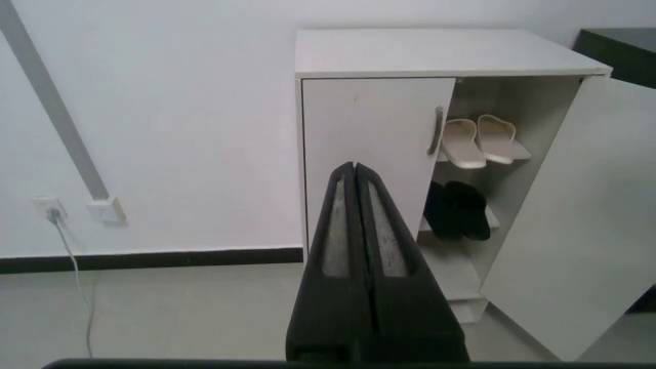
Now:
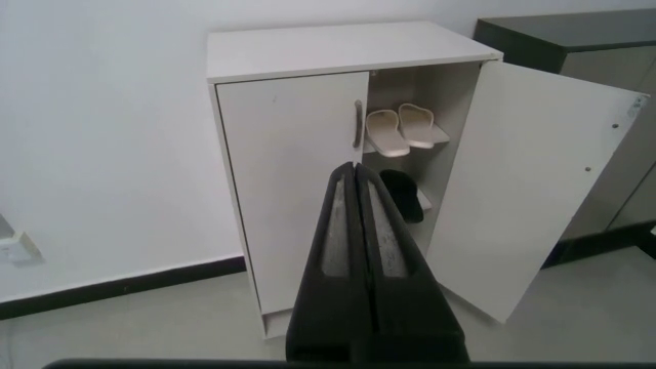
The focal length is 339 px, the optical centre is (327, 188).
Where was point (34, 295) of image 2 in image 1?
[115, 254]
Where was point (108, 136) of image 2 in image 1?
[194, 119]
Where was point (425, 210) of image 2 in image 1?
[492, 228]
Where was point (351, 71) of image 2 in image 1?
[437, 76]
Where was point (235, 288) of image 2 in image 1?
[285, 277]
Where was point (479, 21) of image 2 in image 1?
[582, 31]
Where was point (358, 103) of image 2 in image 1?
[439, 109]
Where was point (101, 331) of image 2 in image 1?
[165, 296]
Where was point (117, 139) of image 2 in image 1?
[201, 123]
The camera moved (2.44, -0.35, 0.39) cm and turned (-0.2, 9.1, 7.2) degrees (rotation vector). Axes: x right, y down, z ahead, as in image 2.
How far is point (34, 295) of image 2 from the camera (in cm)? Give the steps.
In image 1: (115, 254)
Lens distortion: small
Corrected for the turn = (115, 254) rotated by (0.2, -9.1, -7.2) degrees = (43, 294)
Parallax in x = 43 − 34 = 9 px, too small to triangulate
Depth ≈ 93.2 cm
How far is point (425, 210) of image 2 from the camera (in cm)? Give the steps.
In image 1: (492, 228)
Lens distortion: small
Corrected for the turn = (492, 228) rotated by (0.2, -9.1, -7.2) degrees = (433, 208)
Parallax in x = 433 − 425 = 8 px, too small to triangulate
Depth ≈ 86.3 cm
